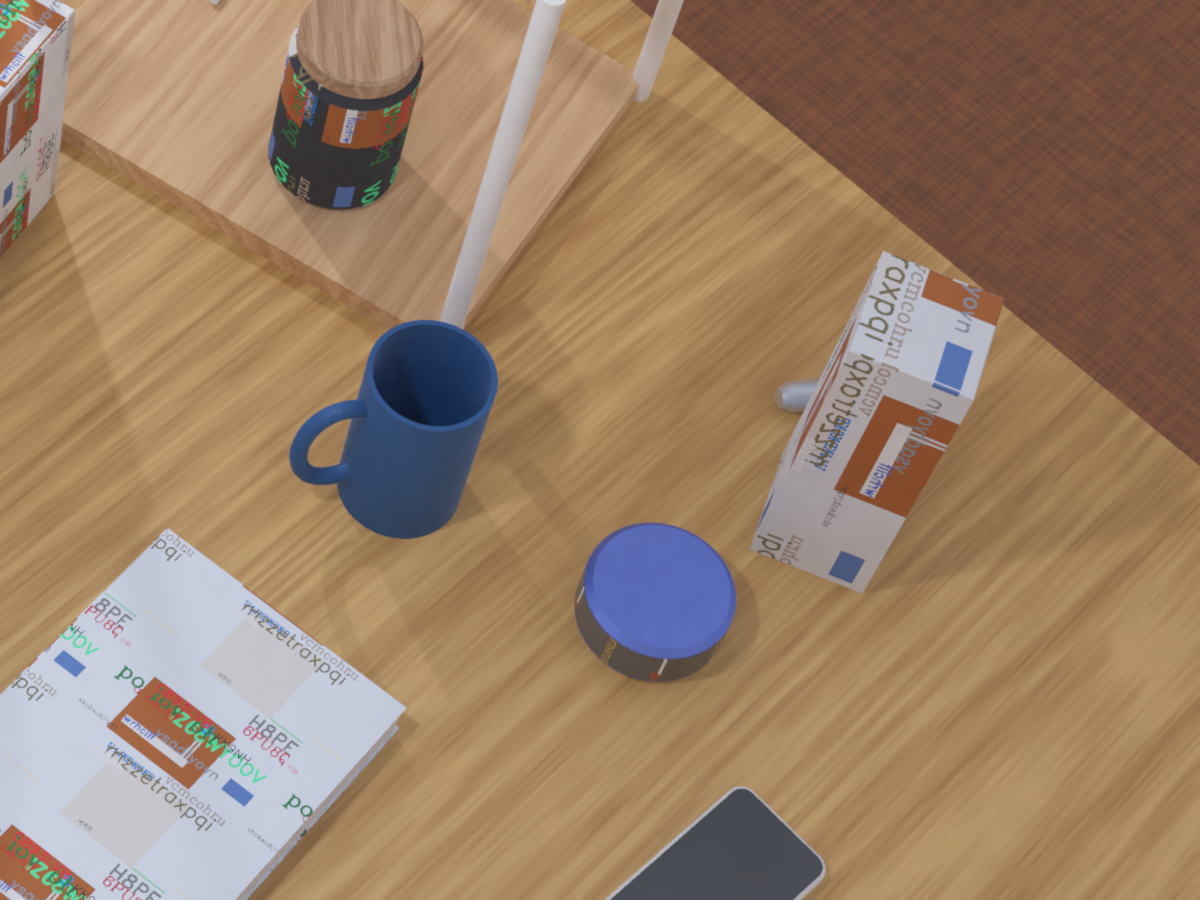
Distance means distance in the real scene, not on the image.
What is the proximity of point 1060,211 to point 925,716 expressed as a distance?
1.133 meters

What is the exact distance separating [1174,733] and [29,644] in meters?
0.638

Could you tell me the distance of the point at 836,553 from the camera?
174.4 cm

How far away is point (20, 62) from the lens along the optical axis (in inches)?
64.27

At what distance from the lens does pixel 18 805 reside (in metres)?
1.564

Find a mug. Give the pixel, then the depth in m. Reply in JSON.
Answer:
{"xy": [398, 453], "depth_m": 1.652}

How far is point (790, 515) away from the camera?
5.671ft

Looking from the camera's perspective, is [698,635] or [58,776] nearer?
[58,776]

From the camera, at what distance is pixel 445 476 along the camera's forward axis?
167.5 centimetres

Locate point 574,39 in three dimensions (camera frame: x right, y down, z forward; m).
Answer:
(-0.016, -0.252, 1.919)

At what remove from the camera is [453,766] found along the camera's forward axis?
165.5cm

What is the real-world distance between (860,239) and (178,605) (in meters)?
0.506

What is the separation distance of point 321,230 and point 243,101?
0.100m

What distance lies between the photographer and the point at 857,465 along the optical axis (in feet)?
5.490

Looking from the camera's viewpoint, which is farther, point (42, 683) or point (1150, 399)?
point (1150, 399)

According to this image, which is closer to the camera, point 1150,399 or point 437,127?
point 437,127

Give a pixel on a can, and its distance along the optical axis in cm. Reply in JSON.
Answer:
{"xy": [654, 602], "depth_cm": 169.4}

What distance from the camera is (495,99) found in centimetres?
188.1

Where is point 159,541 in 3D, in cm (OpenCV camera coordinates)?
(-23.4, 4.9, 166.1)
